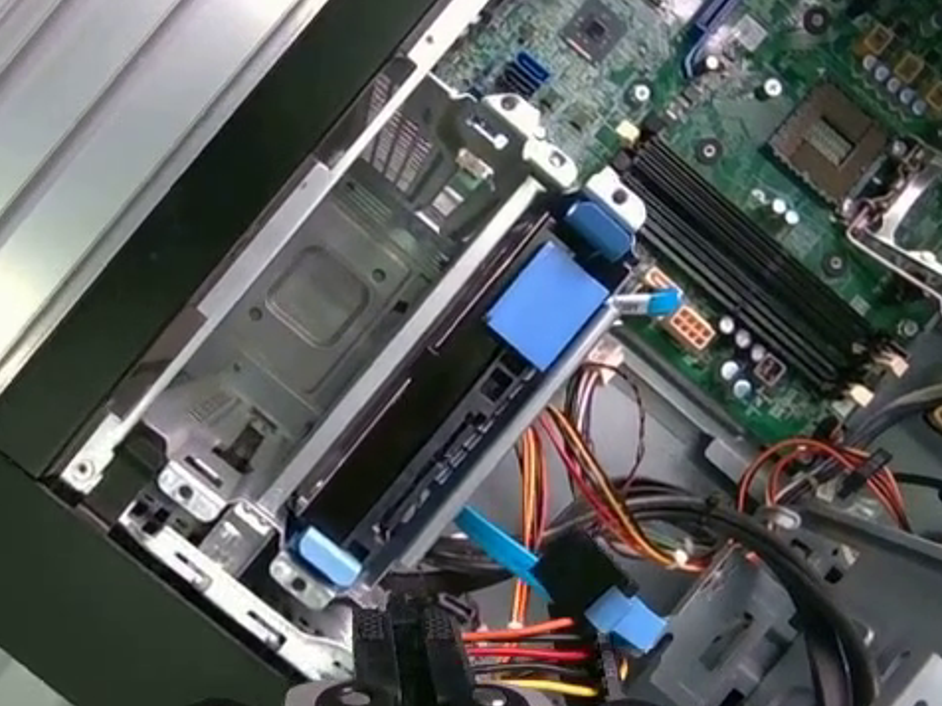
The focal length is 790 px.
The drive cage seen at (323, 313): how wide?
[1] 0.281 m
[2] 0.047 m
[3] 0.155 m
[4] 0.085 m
4
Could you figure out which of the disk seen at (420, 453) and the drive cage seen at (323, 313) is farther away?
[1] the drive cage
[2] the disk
1
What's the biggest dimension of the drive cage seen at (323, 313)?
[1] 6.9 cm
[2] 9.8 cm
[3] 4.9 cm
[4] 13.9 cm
4
